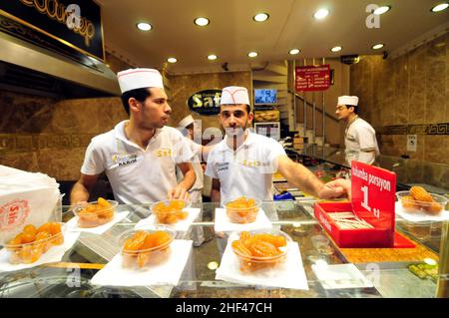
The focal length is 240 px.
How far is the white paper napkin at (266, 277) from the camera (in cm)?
66.0
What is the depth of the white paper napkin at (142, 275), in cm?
67.2
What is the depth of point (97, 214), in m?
1.070
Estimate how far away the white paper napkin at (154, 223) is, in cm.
106.4
